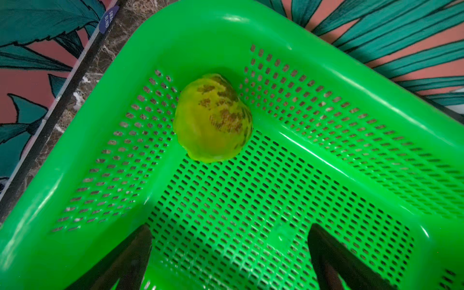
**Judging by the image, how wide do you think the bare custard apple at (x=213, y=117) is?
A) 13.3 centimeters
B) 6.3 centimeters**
B)

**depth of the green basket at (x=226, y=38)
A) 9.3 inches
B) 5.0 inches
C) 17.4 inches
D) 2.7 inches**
B)

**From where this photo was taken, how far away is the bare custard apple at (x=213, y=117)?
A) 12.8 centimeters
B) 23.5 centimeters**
A)

